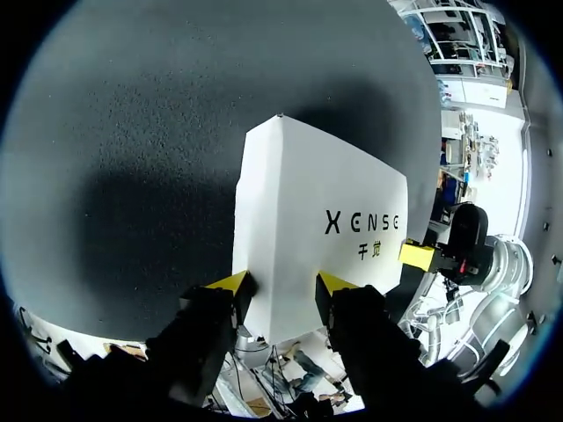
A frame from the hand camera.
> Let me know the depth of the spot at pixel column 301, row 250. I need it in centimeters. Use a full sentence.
The camera sees the spot at pixel column 301, row 250 at a depth of 10.1 centimeters.
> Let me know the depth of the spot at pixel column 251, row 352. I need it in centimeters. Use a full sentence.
The camera sees the spot at pixel column 251, row 352 at a depth of 82.5 centimeters.
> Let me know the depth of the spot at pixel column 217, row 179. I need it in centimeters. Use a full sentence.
The camera sees the spot at pixel column 217, row 179 at a depth of 12.4 centimeters.
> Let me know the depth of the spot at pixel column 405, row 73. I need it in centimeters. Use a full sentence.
The camera sees the spot at pixel column 405, row 73 at a depth of 23.8 centimeters.
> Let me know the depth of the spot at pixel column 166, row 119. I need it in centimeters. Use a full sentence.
The camera sees the spot at pixel column 166, row 119 at a depth of 9.4 centimeters.
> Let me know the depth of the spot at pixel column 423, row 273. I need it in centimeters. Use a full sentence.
The camera sees the spot at pixel column 423, row 273 at a depth of 87.2 centimeters.
